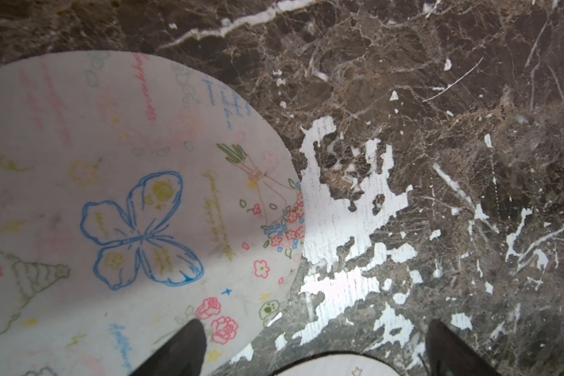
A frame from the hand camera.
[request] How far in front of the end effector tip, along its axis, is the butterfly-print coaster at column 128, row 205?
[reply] Roughly 1.7 in.
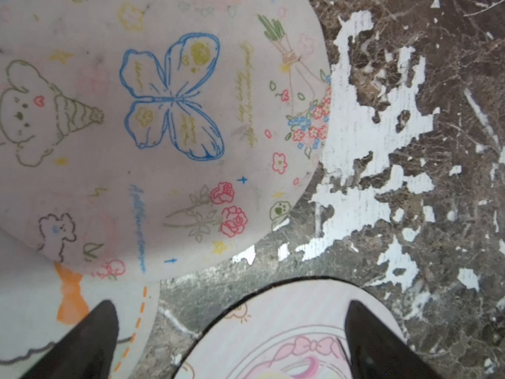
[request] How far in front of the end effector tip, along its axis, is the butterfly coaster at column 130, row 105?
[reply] Roughly 2.4 in.
